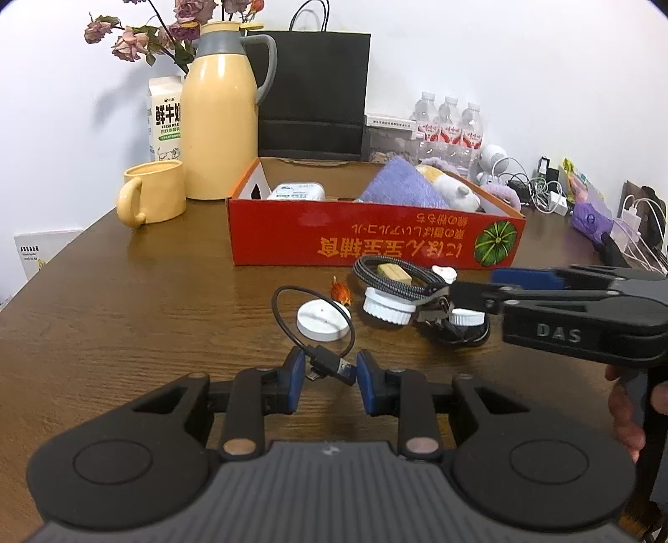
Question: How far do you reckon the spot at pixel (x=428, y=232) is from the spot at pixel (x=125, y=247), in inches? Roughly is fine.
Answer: 14

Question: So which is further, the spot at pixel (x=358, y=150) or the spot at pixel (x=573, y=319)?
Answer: spot at pixel (x=358, y=150)

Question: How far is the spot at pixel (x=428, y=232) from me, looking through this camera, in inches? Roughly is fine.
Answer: 12

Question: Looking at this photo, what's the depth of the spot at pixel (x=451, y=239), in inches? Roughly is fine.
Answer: 12

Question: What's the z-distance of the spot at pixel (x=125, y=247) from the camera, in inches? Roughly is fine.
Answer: 13

